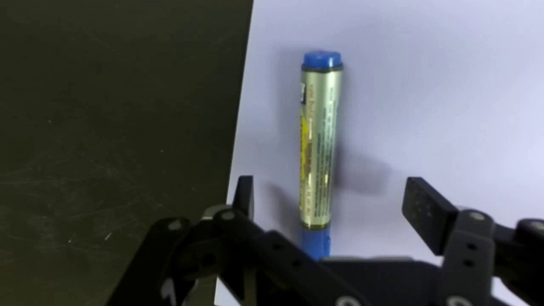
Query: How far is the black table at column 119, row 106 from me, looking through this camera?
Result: 0.172 meters, roughly.
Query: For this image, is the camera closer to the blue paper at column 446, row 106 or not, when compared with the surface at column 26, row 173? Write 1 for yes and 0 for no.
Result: 1
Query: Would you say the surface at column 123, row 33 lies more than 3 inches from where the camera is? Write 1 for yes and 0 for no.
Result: 1
